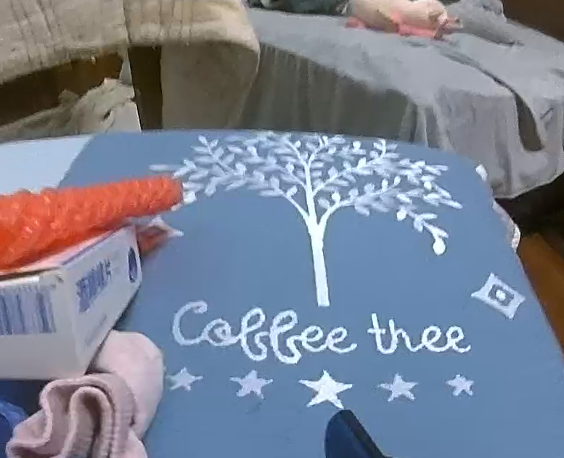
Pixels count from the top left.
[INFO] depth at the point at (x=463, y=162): 351 mm
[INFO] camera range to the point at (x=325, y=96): 911 mm
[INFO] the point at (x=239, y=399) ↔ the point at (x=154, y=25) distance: 559 mm
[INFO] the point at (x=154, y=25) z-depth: 563 mm
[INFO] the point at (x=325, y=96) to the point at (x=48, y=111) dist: 1546 mm
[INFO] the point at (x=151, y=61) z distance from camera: 646 mm
